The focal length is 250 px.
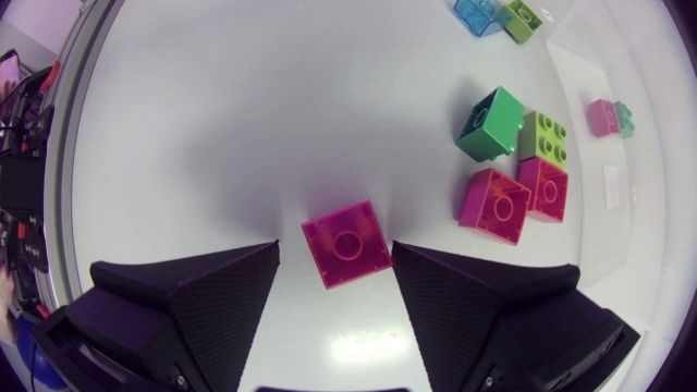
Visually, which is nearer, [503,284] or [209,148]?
[503,284]

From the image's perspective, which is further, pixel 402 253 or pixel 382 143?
pixel 382 143

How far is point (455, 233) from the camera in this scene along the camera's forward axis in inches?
4.95

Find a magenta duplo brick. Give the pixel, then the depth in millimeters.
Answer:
(346, 242), 107 millimeters

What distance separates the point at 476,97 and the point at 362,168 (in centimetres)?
8.9

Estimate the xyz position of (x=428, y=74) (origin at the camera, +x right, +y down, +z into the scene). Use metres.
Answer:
(0.056, -0.067, 0.136)

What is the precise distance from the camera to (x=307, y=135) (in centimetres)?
13.3

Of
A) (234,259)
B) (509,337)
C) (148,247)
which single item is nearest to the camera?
(509,337)

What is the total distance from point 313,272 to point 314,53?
0.128 meters

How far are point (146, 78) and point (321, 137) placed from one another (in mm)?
156

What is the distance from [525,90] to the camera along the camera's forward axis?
13.5cm

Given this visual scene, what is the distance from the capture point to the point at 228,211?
0.129 meters

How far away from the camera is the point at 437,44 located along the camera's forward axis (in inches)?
5.46

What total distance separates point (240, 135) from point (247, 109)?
0.054ft

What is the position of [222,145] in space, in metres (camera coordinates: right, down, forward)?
(-0.068, -0.022, 0.133)

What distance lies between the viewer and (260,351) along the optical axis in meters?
0.119

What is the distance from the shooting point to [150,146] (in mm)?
134

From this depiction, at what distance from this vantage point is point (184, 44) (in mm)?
143
